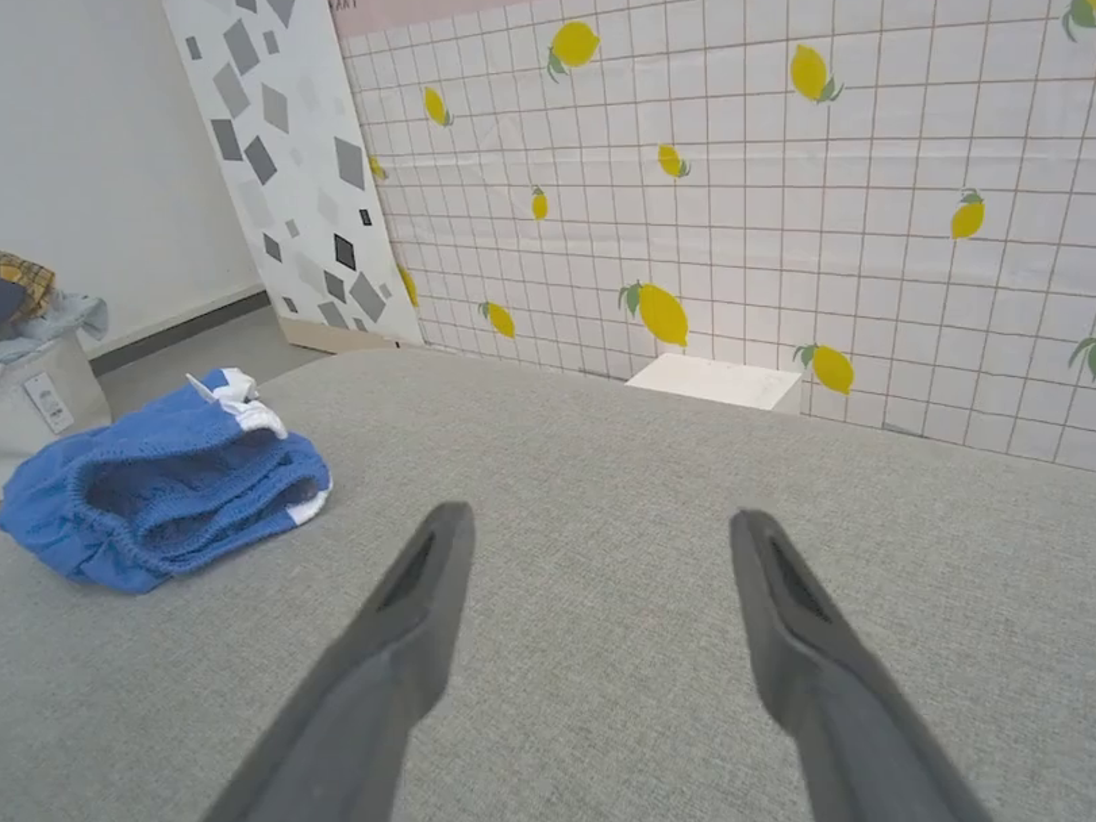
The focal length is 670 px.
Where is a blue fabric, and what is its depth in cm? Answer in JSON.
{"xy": [147, 495], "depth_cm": 33.2}
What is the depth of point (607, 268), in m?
1.018
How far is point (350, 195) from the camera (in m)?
1.270
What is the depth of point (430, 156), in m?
1.111
